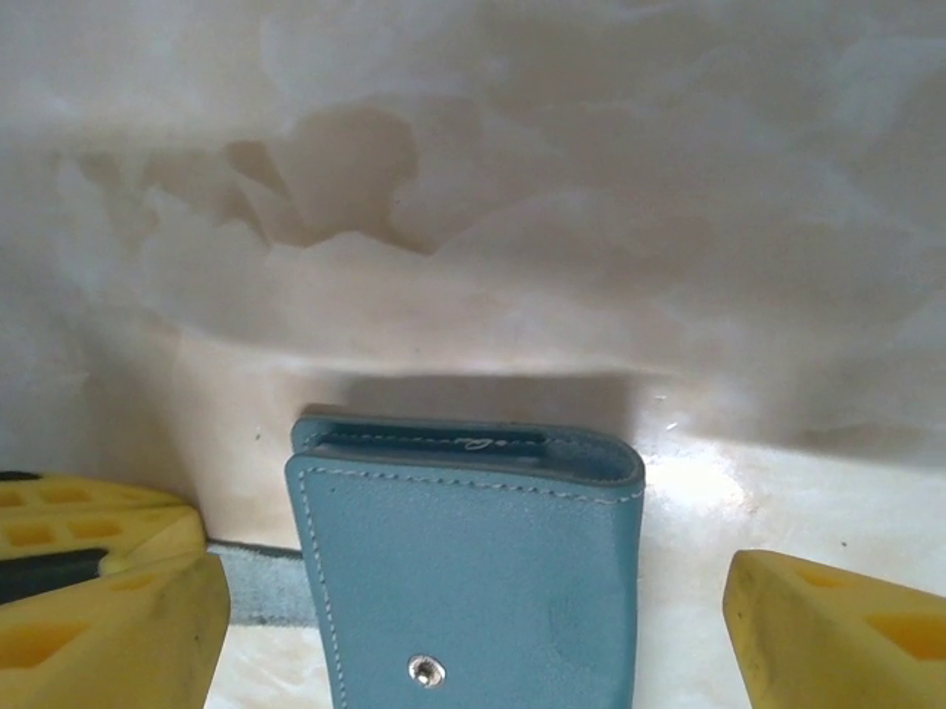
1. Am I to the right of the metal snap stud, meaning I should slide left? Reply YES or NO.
YES.
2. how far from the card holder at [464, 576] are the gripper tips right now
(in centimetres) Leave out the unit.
2.5
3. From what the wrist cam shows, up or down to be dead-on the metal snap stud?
down
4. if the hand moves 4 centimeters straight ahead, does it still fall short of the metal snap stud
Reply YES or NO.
NO.
